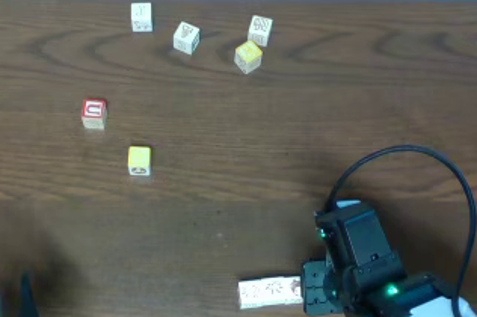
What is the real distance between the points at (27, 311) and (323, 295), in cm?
33.7
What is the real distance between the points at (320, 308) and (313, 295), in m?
0.019
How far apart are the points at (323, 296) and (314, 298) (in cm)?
1.1
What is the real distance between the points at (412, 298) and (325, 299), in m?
0.191
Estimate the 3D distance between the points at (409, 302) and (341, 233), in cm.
10.4
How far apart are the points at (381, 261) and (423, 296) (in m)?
0.071
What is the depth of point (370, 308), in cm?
64.8
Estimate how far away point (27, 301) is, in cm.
72.7
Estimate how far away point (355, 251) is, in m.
0.675
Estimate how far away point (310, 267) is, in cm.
80.0
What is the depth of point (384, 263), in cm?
68.1
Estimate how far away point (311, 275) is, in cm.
80.1
